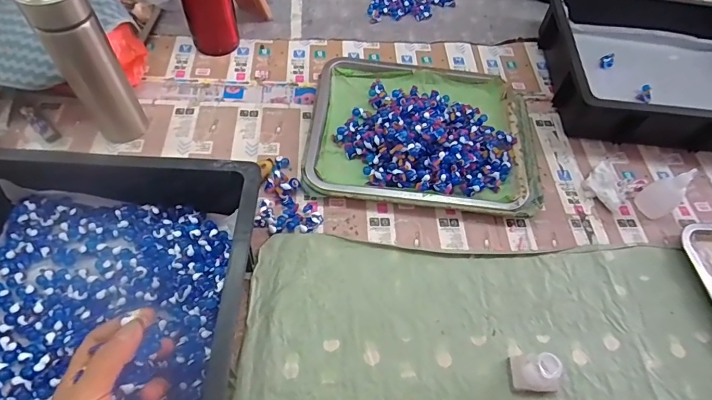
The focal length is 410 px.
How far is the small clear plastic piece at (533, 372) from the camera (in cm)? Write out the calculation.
Opposite edges: (511, 372), (563, 372)
Real size ≈ 5.6 cm
Size in pixels = 563 - 511 = 52 px
Depth = focal length × real size / size in pixels = 410 × 5.6 / 52 = 44.2 cm
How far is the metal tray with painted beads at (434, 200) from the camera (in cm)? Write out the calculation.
Opposite edges: (304, 148), (538, 174)
Real size ≈ 35.4 cm
Size in pixels = √((538 - 304)² + (174 - 148)²) = 235 px
Depth = focal length × real size / size in pixels = 410 × 35.4 / 235 = 61.8 cm
